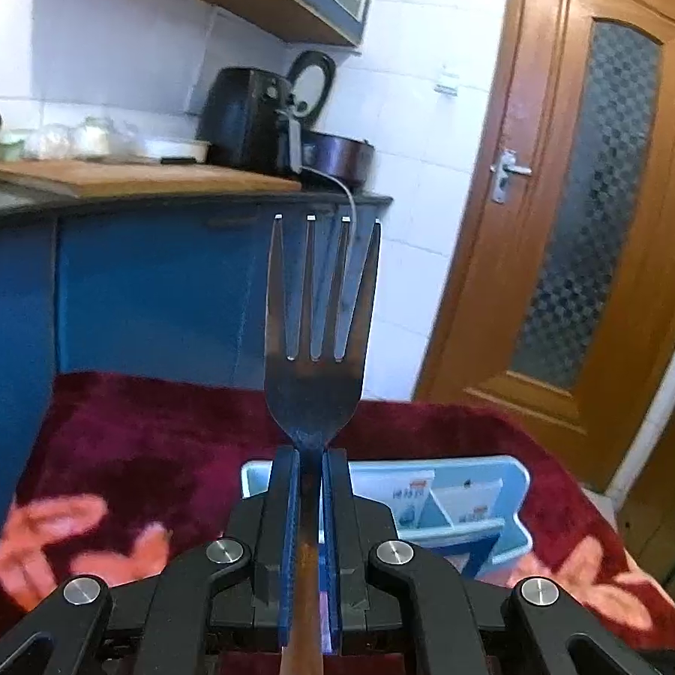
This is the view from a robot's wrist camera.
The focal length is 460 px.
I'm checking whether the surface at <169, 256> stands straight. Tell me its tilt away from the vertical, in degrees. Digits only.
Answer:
0
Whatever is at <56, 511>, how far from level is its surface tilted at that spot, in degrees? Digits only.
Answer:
0
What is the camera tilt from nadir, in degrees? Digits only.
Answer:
69
